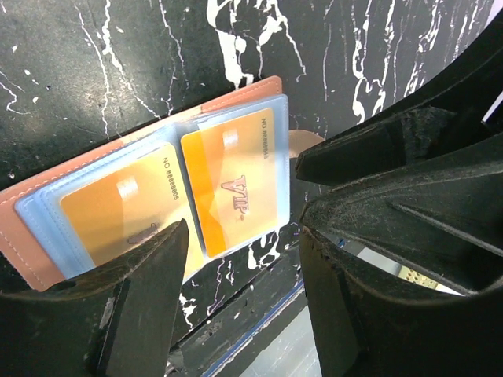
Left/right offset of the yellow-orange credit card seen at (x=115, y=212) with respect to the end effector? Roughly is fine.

To line the gripper up with the yellow-orange credit card seen at (x=115, y=212), it needs to move 0.06 meters left.

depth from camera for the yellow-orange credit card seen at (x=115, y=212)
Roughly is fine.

Along the camera's viewing axis, the yellow-orange credit card seen at (x=115, y=212) is 0.14 meters out.

